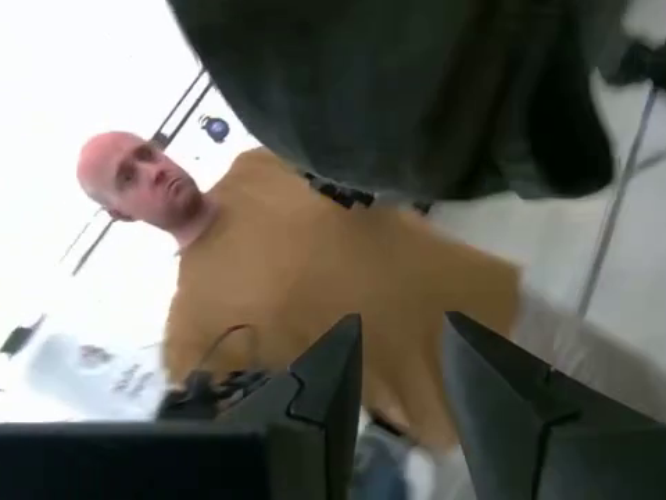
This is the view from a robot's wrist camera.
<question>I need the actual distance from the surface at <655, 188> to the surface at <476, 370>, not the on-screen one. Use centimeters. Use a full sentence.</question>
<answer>The direct distance between the surface at <655, 188> and the surface at <476, 370> works out to 259.7 cm.</answer>
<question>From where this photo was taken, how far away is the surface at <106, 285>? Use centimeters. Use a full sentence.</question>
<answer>In camera coordinates, the surface at <106, 285> has a depth of 280.6 cm.</answer>
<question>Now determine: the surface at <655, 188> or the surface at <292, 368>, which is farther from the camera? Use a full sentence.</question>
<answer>In terms of distance to the camera, between the surface at <655, 188> and the surface at <292, 368> the larger belongs to the surface at <655, 188>.</answer>
